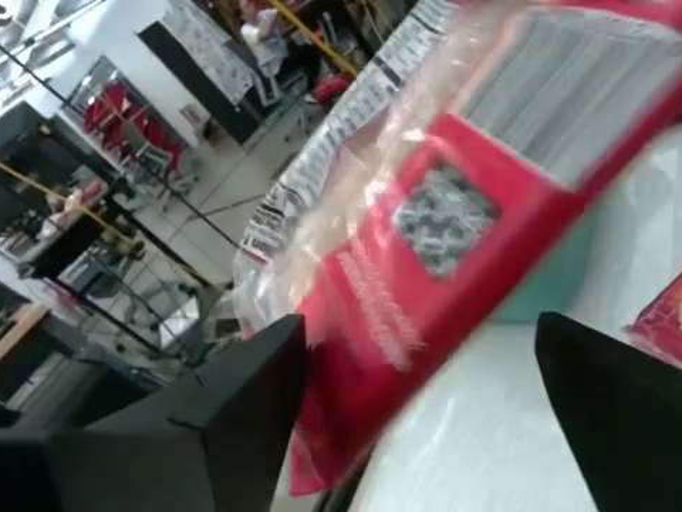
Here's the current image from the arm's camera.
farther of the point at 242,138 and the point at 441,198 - the point at 242,138
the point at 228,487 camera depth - 6.8 centimetres
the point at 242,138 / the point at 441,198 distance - 437.6 centimetres
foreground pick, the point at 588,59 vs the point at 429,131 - the point at 588,59
